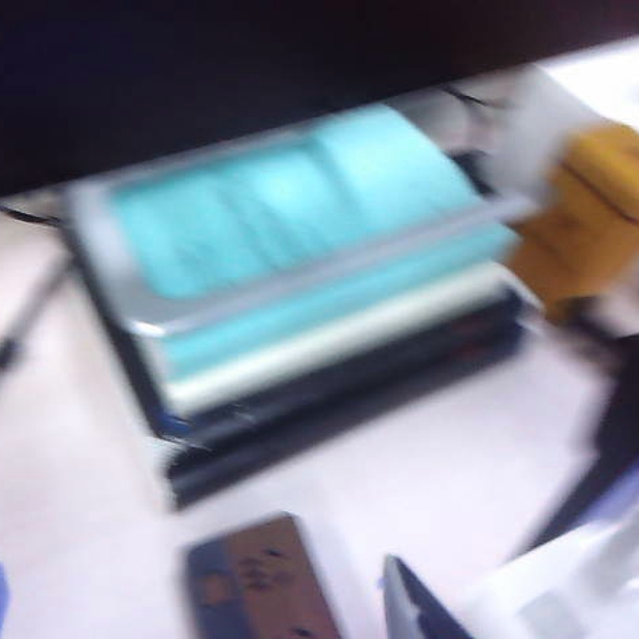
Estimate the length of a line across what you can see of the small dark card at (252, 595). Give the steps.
Actual size: about 6.9 cm
Endpoints: (194, 616), (316, 574)
Size in pixels = sqrt((316 - 194)^2 + (616 - 574)^2) = 129 px
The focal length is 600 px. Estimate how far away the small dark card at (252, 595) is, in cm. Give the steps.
Depth = focal length * actual size / size in pixels = 600 * 6.9 / 129 = 32.1 cm
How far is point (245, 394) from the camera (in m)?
0.375
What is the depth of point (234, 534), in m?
0.341
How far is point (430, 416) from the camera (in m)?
0.435
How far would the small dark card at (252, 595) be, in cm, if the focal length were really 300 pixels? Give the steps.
Depth = focal length * actual size / size in pixels = 300 * 6.9 / 129 = 16.0 cm
